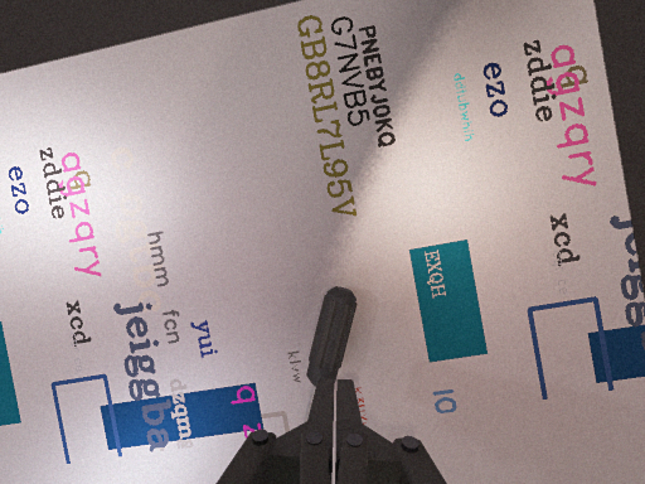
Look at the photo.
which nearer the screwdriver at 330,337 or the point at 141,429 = screwdriver at 330,337
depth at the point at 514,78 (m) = 0.159
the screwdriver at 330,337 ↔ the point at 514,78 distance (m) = 0.145
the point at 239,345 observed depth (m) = 0.173
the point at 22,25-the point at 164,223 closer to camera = point at 164,223
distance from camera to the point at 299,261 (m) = 0.170
